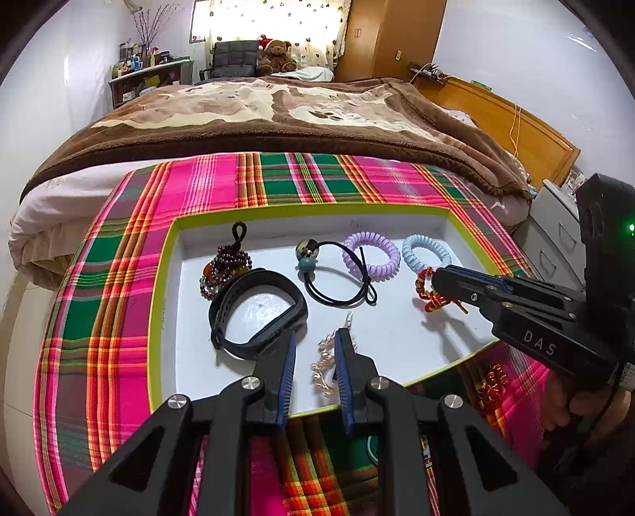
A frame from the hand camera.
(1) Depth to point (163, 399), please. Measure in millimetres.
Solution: Roughly 98 millimetres.
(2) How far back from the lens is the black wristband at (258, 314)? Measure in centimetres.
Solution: Roughly 16.2 centimetres.
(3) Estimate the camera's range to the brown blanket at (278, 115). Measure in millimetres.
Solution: Roughly 636 millimetres.
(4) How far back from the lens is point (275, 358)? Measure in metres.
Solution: Roughly 0.096 metres.
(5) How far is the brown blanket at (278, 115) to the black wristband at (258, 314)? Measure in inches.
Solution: Roughly 27.7 inches.
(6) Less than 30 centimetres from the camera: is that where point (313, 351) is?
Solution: Yes.
